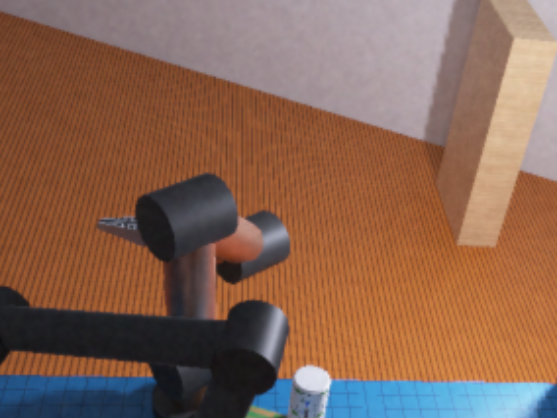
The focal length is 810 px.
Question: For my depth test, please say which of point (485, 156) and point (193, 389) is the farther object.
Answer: Point (485, 156)

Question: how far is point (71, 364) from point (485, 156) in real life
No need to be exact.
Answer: 1.5 m

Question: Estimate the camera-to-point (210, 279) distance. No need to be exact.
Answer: 1.3 m

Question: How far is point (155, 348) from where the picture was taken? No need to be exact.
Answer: 1.1 m

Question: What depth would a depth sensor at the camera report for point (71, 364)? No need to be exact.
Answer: 2.4 m

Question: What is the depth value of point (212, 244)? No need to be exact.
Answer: 1.3 m

